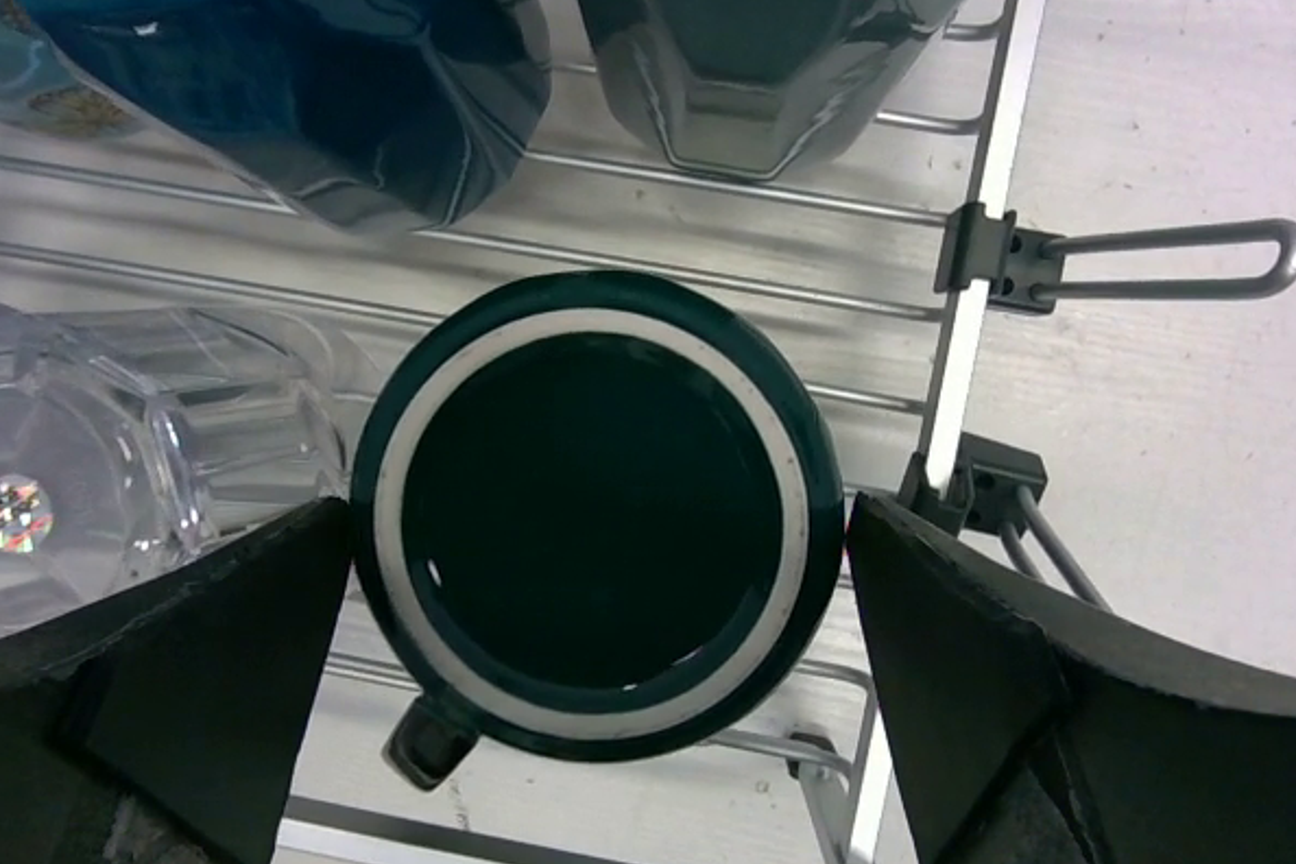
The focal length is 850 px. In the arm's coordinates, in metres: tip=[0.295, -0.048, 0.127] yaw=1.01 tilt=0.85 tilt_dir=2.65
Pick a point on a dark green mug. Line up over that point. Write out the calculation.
Dark green mug: pixel (592, 516)
Spot straight below the gripper: (590, 564)
Offset right in the image ≈ 0.001 m
Offset up in the image ≈ 0.009 m
Image right, in the arm's axes = (cos(yaw), sin(yaw)) = (cos(1.01), sin(1.01)) = (0.532, 0.847)
Image up, in the arm's axes = (-sin(yaw), cos(yaw)) = (-0.847, 0.532)
Move = offset right × image right + offset up × image up = 0.001 × (0.532, 0.847) + 0.009 × (-0.847, 0.532) = (-0.007, 0.006) m
Target = tip + move = (0.295, -0.048) + (-0.007, 0.006) = (0.288, -0.042) m
Distance to move = √((-0.007)² + 0.006²) = 0.009 m
Lined up to begin with (within 0.02 m)? 0.009 < 0.02, so yes
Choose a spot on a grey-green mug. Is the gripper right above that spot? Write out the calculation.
Grey-green mug: pixel (777, 5)
Spot straight below the gripper: (590, 564)
Offset right in the image ≈ 0.029 m
Offset up in the image ≈ 0.084 m
Image right, in the arm's axes = (cos(yaw), sin(yaw)) = (cos(1.01), sin(1.01)) = (0.532, 0.847)
Image up, in the arm's axes = (-sin(yaw), cos(yaw)) = (-0.847, 0.532)
Move = offset right × image right + offset up × image up = 0.029 × (0.532, 0.847) + 0.084 × (-0.847, 0.532) = (-0.056, 0.069) m
Target = tip + move = (0.295, -0.048) + (-0.056, 0.069) = (0.239, 0.021) m
Distance to move = √((-0.056)² + 0.069²) = 0.089 m
Lined up (within 0.02 m)? 0.089 ≥ 0.02, so no
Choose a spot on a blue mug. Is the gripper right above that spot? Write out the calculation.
Blue mug: pixel (256, 25)
Spot straight below the gripper: (590, 564)
Offset right in the image ≈ -0.044 m
Offset up in the image ≈ 0.080 m
Image right, in the arm's axes = (cos(yaw), sin(yaw)) = (cos(1.01), sin(1.01)) = (0.532, 0.847)
Image up, in the arm's axes = (-sin(yaw), cos(yaw)) = (-0.847, 0.532)
Move = offset right × image right + offset up × image up = -0.044 × (0.532, 0.847) + 0.080 × (-0.847, 0.532) = (-0.091, 0.005) m
Target = tip + move = (0.295, -0.048) + (-0.091, 0.005) = (0.204, -0.043) m
Distance to move = √((-0.091)² + 0.005²) = 0.091 m
Lined up (within 0.02 m)? 0.091 ≥ 0.02, so no
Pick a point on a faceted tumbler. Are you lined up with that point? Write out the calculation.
Faceted tumbler: pixel (57, 485)
Spot straight below the gripper: (590, 564)
Offset right in the image ≈ -0.086 m
Offset up in the image ≈ 0.013 m
Image right, in the arm's axes = (cos(yaw), sin(yaw)) = (cos(1.01), sin(1.01)) = (0.532, 0.847)
Image up, in the arm's axes = (-sin(yaw), cos(yaw)) = (-0.847, 0.532)
Move = offset right × image right + offset up × image up = -0.086 × (0.532, 0.847) + 0.013 × (-0.847, 0.532) = (-0.057, -0.066) m
Target = tip + move = (0.295, -0.048) + (-0.057, -0.066) = (0.238, -0.114) m
Distance to move = √((-0.057)² + (-0.066)²) = 0.087 m
Lined up (within 0.02 m)? 0.087 ≥ 0.02, so no
